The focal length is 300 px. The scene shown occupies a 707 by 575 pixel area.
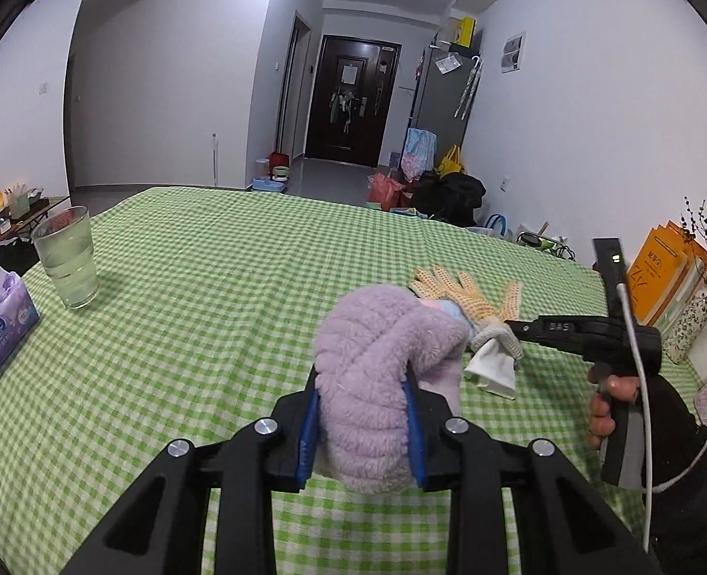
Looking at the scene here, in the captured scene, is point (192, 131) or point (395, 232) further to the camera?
point (192, 131)

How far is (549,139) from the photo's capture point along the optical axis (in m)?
1.161

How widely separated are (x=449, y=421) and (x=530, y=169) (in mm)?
1783

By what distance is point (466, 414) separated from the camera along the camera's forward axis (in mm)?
226

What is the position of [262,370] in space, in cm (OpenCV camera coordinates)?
(-7.7, 7.0, 23.4)

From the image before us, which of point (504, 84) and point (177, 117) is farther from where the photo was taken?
point (177, 117)

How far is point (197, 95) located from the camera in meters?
2.033

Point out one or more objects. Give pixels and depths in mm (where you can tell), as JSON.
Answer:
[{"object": "fluffy lilac sock", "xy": [377, 348], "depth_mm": 103}, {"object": "purple tissue pack", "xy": [3, 324]}, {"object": "yellow-dotted work glove", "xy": [464, 291]}, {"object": "green checked tablecloth", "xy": [219, 262], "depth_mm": 356}]

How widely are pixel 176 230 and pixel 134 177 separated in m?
3.176

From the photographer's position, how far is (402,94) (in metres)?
3.836

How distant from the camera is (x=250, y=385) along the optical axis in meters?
0.220

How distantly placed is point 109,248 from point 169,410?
32.2 cm

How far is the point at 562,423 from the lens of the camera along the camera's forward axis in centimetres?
22.0

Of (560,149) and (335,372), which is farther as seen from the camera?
(560,149)

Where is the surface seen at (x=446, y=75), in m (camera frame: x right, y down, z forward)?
(0.903, -2.099, 2.259)

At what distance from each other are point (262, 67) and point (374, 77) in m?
2.339

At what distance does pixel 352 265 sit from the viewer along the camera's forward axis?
1.307 ft

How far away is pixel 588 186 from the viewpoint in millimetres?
876
